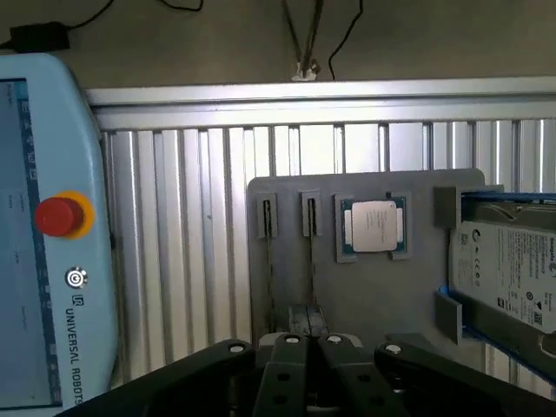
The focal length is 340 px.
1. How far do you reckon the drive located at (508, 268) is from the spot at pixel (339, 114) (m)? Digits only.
0.177
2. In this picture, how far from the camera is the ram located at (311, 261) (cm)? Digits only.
29.7
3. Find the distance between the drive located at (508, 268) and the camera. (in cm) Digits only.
22.1
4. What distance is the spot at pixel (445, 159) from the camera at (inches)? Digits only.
12.0
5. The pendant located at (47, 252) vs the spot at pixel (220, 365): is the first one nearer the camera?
No
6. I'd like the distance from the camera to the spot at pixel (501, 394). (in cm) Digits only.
7.8
